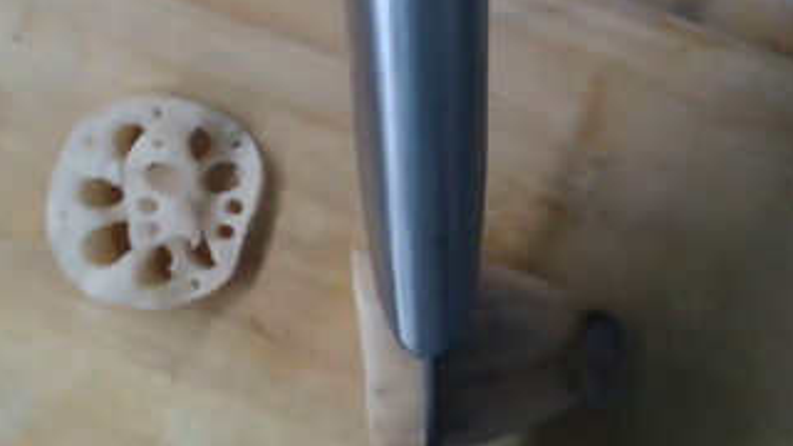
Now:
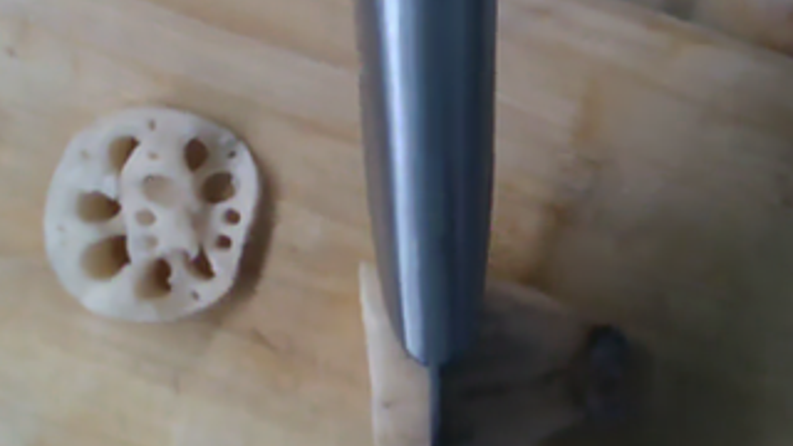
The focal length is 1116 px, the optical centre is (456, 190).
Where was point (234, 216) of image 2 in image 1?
[236, 206]
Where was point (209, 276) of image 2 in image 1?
[210, 264]
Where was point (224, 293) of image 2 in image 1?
[224, 282]
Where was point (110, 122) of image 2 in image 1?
[115, 109]
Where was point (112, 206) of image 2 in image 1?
[115, 193]
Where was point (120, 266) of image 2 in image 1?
[121, 253]
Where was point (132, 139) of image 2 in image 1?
[137, 127]
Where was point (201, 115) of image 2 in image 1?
[207, 104]
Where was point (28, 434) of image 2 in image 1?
[23, 419]
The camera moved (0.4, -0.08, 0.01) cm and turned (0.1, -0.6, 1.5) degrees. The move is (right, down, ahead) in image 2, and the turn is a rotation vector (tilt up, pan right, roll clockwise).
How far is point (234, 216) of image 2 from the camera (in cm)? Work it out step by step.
Match in image 1: (236, 206)
Lens distortion: small
Corrected for the turn = (236, 206) rotated by (-0.1, 0.6, -1.5) degrees = (249, 214)
Parallax in x = 249 - 234 = 15 px
Pixels from centre = 249 - 456 = -207 px
Depth = (focal length * move right - pixels from centre * move ahead) / parallax = (1116 * 0.4 - (-207) * 0.01) / 15 = (446.4 - (-2.07)) / 15 = 448.47 / 15 = 29.9 cm
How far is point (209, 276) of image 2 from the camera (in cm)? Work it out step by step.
Match in image 1: (210, 264)
Lens distortion: small
Corrected for the turn = (210, 264) rotated by (-0.1, 0.6, -1.5) degrees = (224, 272)
Parallax in x = 224 - 209 = 15 px
Pixels from centre = 224 - 456 = -232 px
Depth = (focal length * move right - pixels from centre * move ahead) / parallax = (1116 * 0.4 - (-232) * 0.01) / 15 = (446.4 - (-2.32)) / 15 = 448.72 / 15 = 29.9 cm
